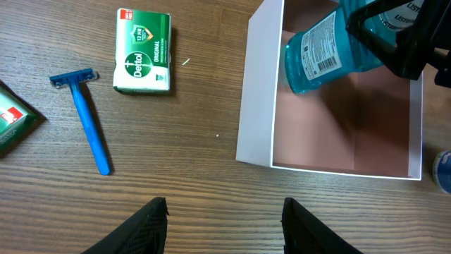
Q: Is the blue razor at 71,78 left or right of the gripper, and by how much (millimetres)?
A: left: 158
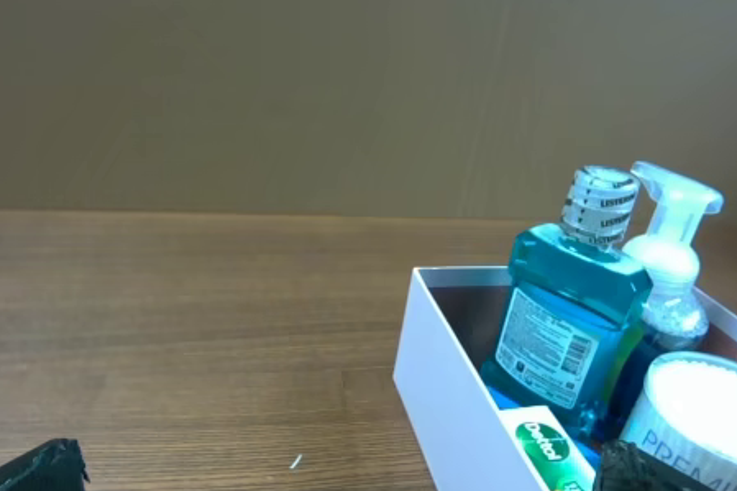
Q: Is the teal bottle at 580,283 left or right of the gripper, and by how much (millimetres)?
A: right: 127
